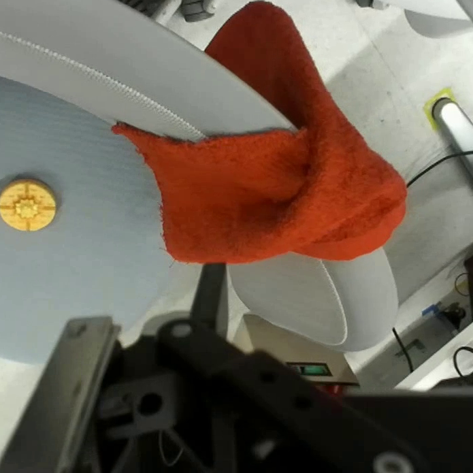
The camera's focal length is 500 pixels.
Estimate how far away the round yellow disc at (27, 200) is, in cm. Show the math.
Real span ≈ 7.7 cm
Endpoints: (27, 177), (27, 231)
Span in the image = 231 - 177 = 54 px
Distance = focal length * real span / span in the image = 500 * 7.7 / 54 = 71.3 cm
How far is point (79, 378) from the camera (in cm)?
9.9
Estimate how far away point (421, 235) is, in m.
1.449
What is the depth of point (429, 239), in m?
1.463
